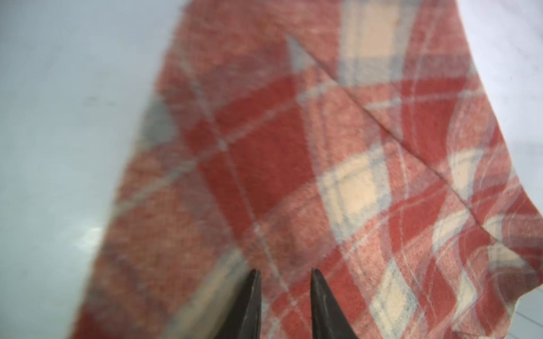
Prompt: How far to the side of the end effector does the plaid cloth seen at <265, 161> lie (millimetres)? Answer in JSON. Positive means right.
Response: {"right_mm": -6}

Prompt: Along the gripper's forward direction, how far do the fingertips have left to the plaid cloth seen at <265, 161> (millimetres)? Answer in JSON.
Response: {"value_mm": 17}

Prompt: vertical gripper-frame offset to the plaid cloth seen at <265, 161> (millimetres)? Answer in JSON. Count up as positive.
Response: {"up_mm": 52}

